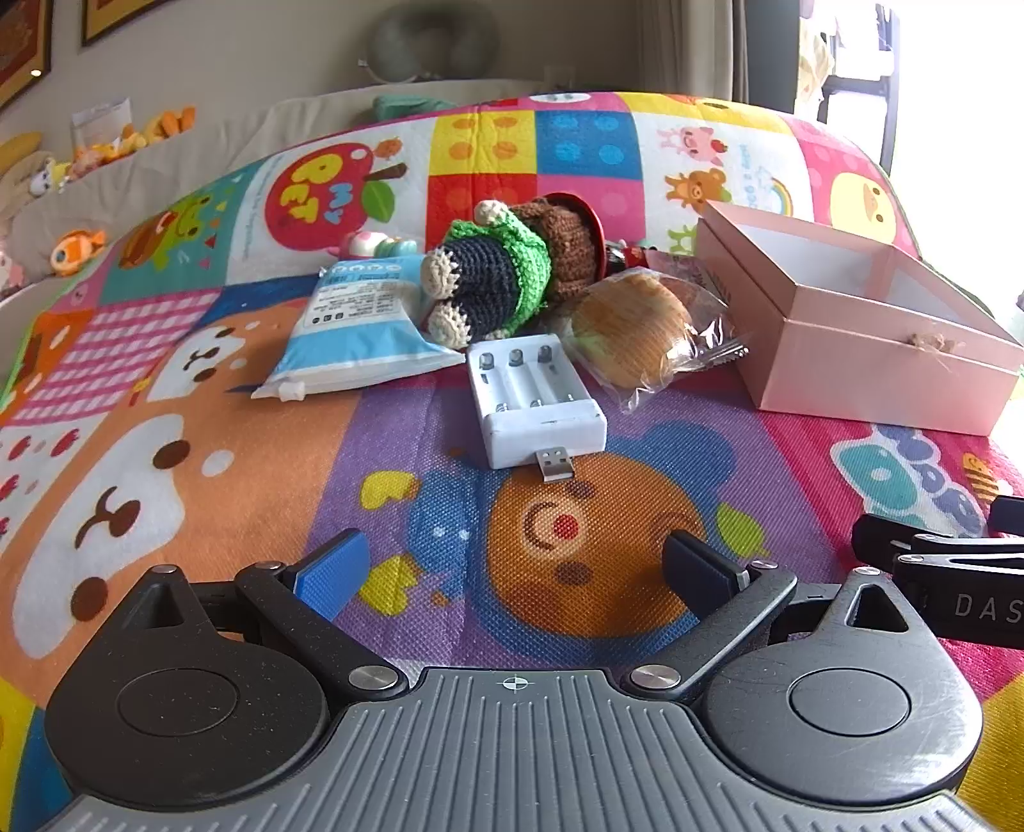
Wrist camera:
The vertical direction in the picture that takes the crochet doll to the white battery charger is down.
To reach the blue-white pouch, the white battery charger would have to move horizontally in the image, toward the left.
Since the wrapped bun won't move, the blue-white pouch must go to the right in the image to meet it.
